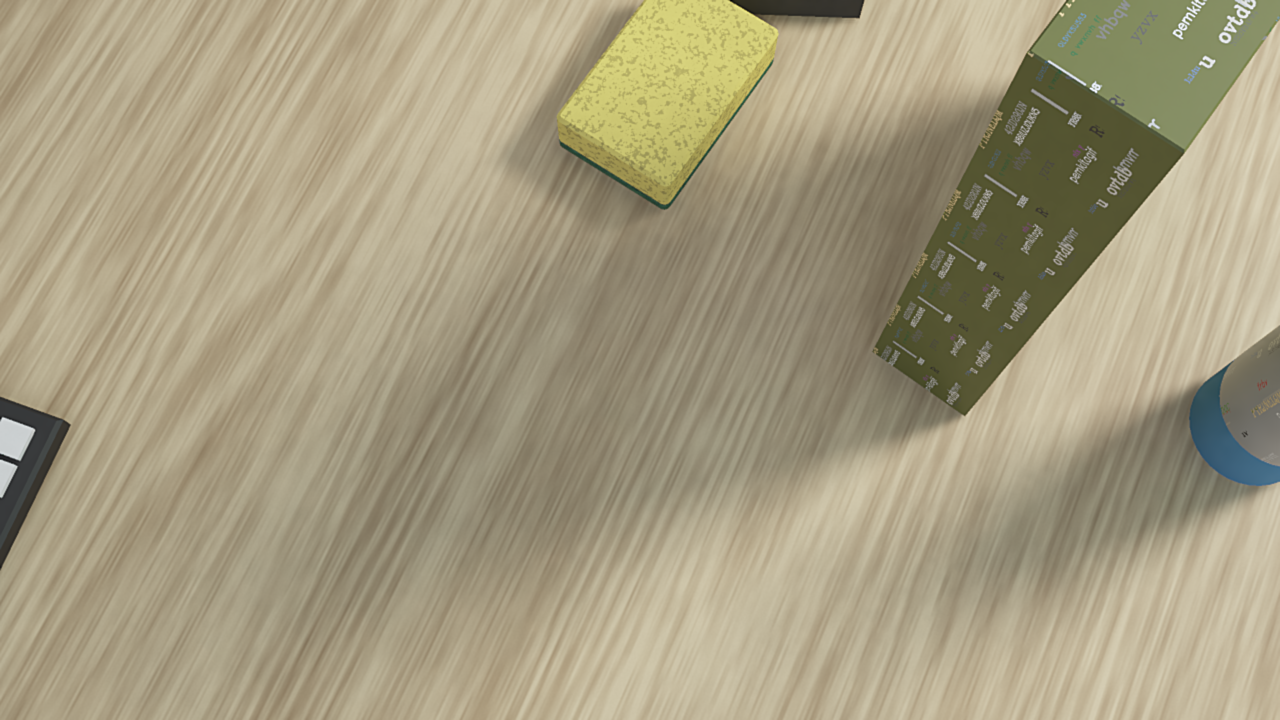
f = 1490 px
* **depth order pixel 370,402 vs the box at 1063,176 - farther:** pixel 370,402
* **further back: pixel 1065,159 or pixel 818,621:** pixel 818,621
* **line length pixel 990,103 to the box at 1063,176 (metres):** 0.300
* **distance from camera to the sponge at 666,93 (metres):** 0.743
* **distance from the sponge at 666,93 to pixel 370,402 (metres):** 0.212
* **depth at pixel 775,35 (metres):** 0.753
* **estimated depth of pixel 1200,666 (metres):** 0.694
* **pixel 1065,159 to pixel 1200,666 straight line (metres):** 0.322
